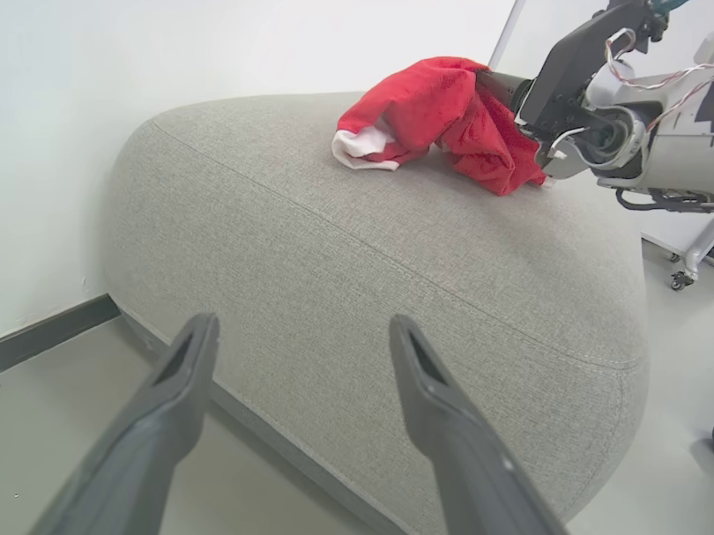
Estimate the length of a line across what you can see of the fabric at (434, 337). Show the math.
Real size ~ 51.5 cm
Endpoints: (104, 215), (641, 414)
Size in the image = sqrt((641 - 104)**2 + (414 - 215)**2) = 573 px
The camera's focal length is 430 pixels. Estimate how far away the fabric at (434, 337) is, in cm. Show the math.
Distance from the camera = focal length * real size / size in the image = 430 * 51.5 / 573 = 38.6 cm
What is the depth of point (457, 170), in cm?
43.7
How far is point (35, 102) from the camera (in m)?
0.41
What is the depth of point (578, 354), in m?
0.30
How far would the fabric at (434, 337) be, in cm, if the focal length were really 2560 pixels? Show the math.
Distance from the camera = focal length * real size / size in the image = 2560 * 51.5 / 573 = 230.1 cm
